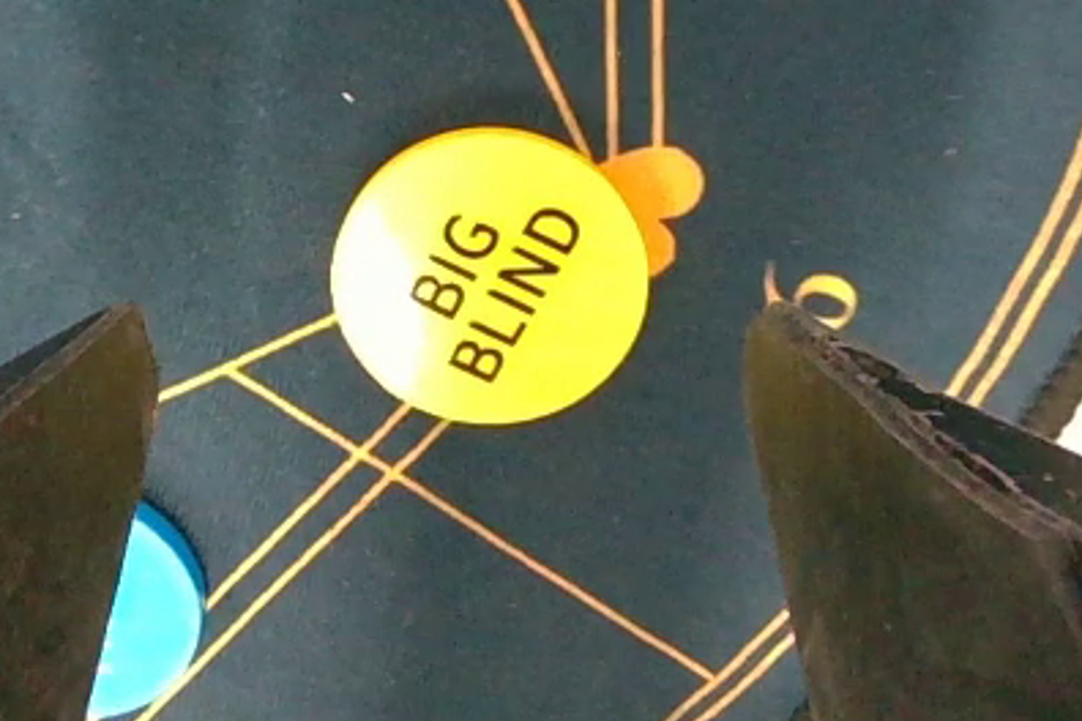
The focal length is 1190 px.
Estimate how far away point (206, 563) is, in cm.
21.4
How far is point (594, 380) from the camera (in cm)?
19.4
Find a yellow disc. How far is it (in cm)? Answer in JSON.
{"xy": [493, 255], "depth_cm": 18.7}
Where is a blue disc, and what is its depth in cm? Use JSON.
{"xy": [162, 580], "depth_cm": 20.9}
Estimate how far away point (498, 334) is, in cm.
19.2
